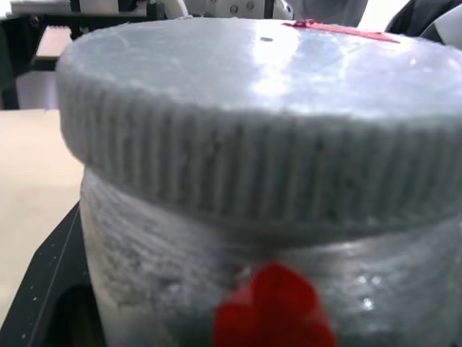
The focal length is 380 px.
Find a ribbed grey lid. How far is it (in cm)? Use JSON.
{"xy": [264, 120], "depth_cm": 5.2}
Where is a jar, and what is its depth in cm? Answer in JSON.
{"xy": [242, 145], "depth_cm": 5.2}
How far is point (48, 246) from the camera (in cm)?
7.4
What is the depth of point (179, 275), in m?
0.062
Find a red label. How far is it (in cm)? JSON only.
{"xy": [273, 331], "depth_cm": 5.8}
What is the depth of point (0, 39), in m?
0.146
